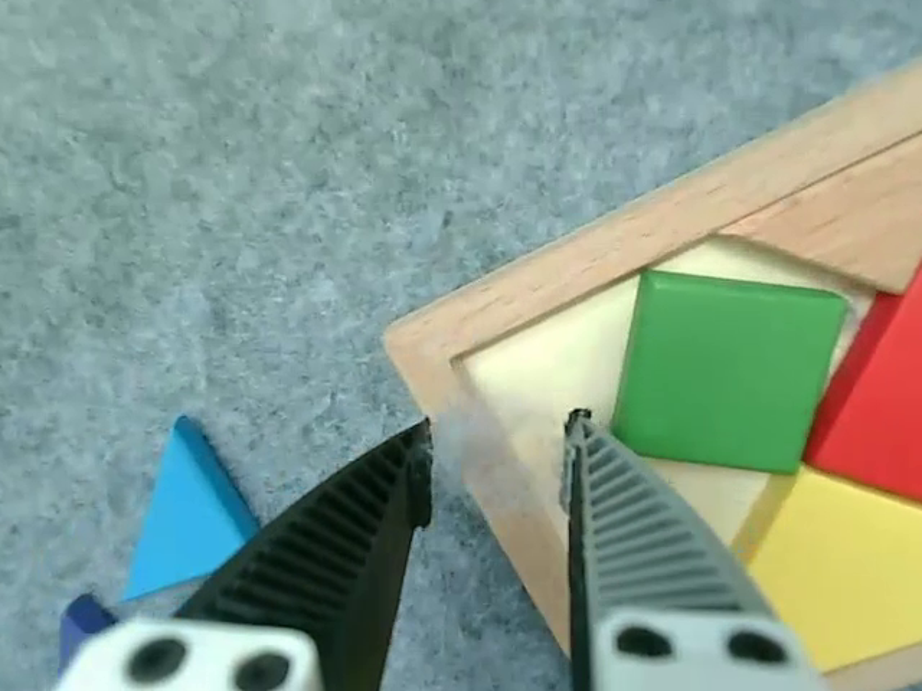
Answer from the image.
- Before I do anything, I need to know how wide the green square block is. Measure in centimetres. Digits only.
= 3.6
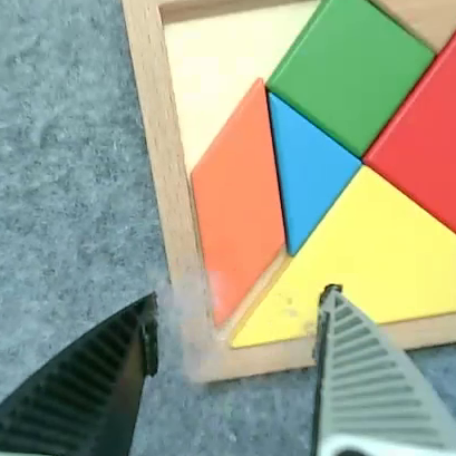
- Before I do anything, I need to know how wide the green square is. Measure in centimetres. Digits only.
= 3.5
